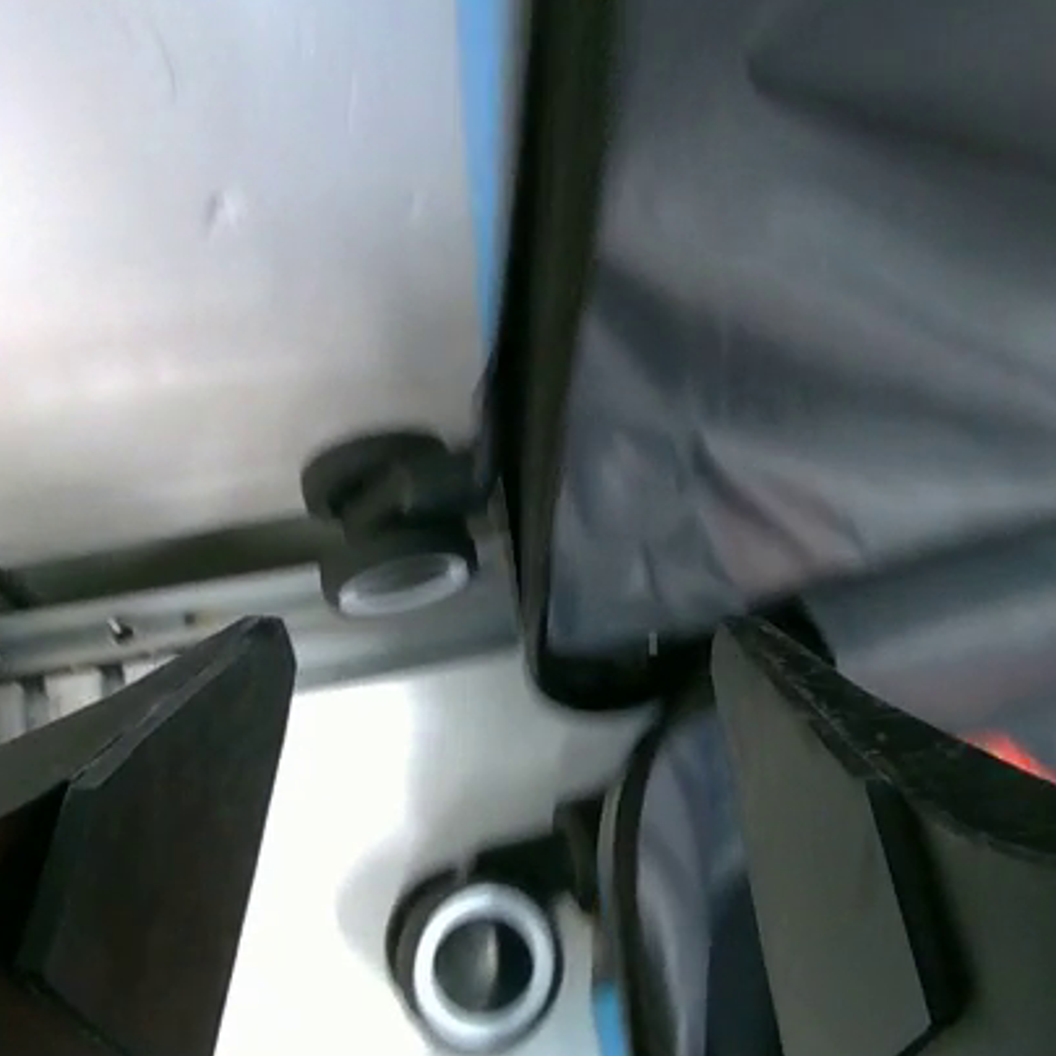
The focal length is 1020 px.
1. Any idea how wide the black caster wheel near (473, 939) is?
5.8 cm
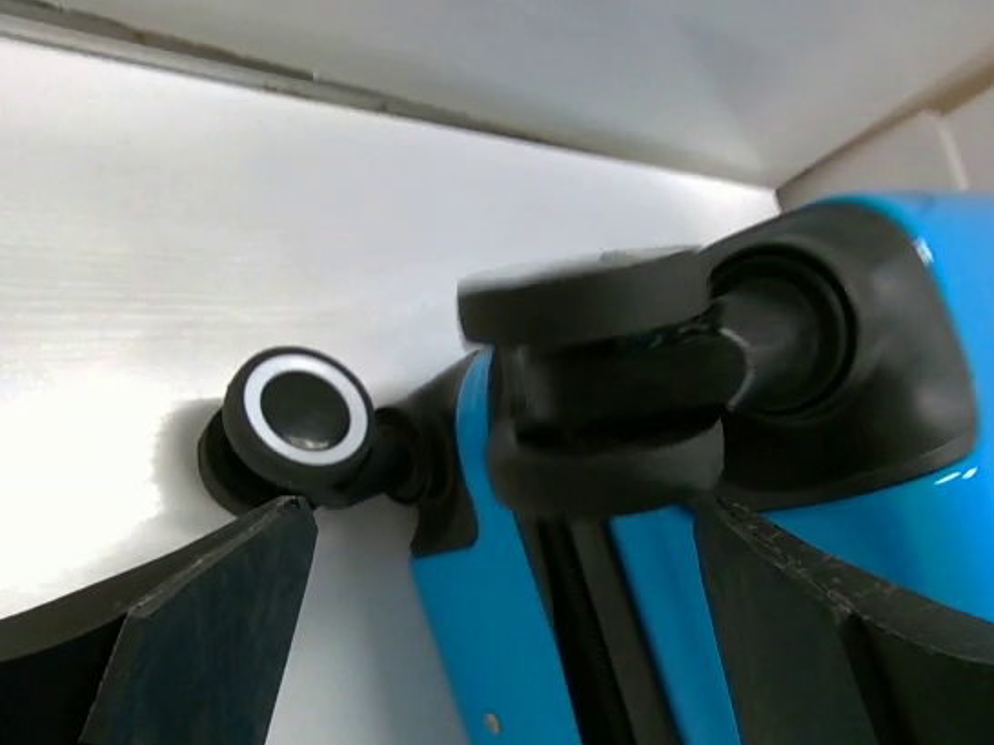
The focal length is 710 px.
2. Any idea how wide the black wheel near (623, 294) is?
1.5 cm
